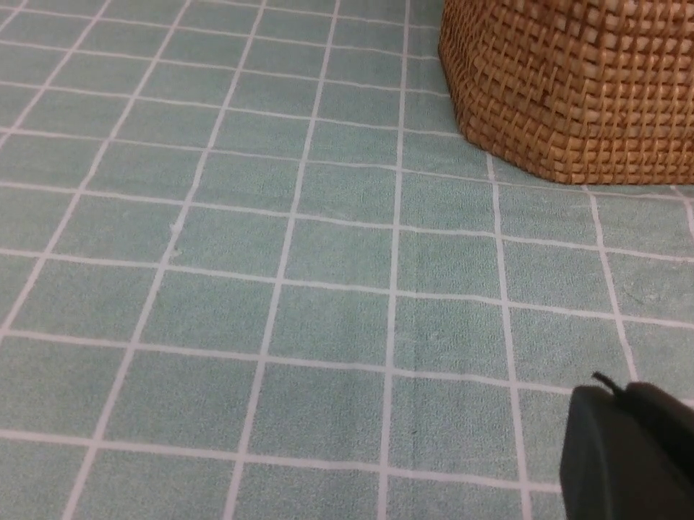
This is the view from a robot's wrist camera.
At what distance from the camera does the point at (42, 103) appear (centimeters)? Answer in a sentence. Seen from the camera, the point at (42, 103) lies at a depth of 35.1 centimeters.
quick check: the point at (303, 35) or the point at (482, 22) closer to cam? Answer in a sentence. Between the point at (303, 35) and the point at (482, 22), the one closer to the camera is the point at (482, 22).
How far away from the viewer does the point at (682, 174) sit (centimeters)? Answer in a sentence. The point at (682, 174) sits 33.9 centimeters from the camera.
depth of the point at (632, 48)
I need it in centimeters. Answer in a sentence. The camera sees the point at (632, 48) at a depth of 28.3 centimeters.
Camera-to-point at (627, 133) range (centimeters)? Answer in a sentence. From the lens, the point at (627, 133) is about 31.3 centimeters away.
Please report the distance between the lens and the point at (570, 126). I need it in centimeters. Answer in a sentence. In camera coordinates, the point at (570, 126) has a depth of 31.2 centimeters.
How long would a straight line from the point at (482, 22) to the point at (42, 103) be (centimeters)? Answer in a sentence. The segment joining the point at (482, 22) and the point at (42, 103) has a length of 23.2 centimeters.
